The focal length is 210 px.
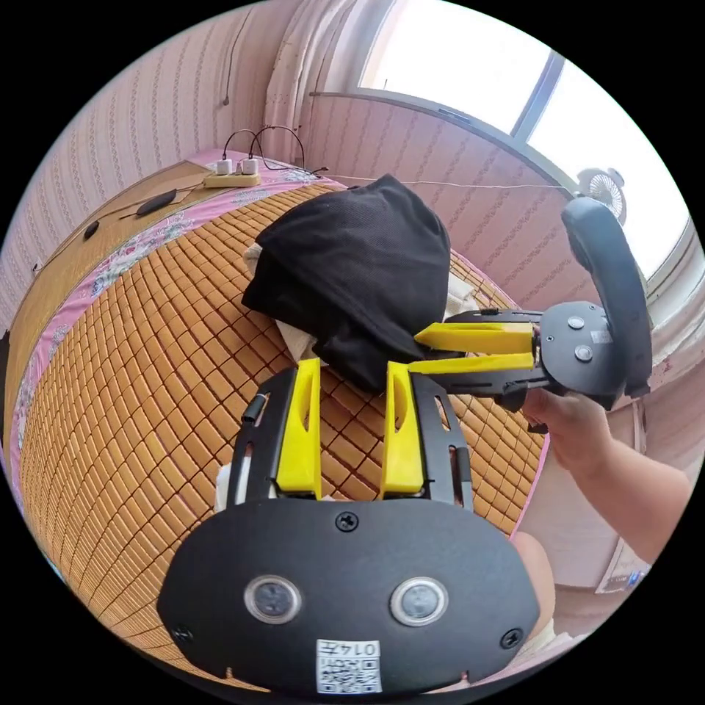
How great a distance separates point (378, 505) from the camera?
0.163 feet

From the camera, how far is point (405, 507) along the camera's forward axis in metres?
0.049

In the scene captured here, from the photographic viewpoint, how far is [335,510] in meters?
0.048

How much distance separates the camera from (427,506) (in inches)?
1.91

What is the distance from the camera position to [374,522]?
45 mm

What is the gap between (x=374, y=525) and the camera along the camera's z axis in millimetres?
45

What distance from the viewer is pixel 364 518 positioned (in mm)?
46
